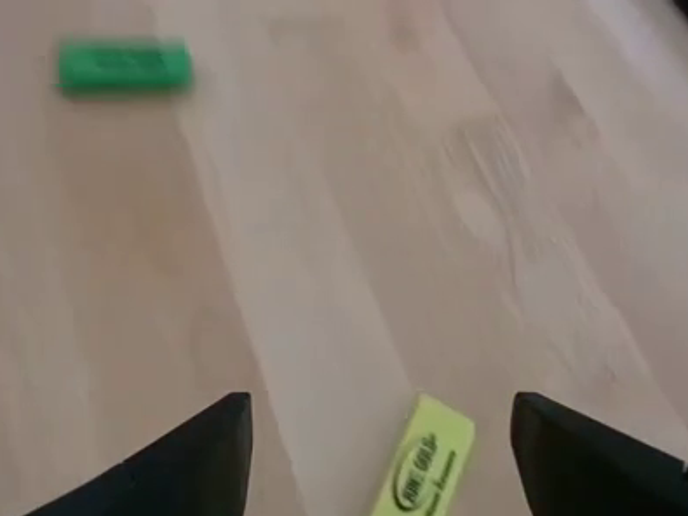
<question>Between the green eraser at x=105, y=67 and the image centre, which has the larger pixel x-coordinate, the centre or the object?</question>
<answer>the centre</answer>
<question>After mirroring the image left-to-right, is the green eraser on the left or right side?</question>
<answer>right</answer>
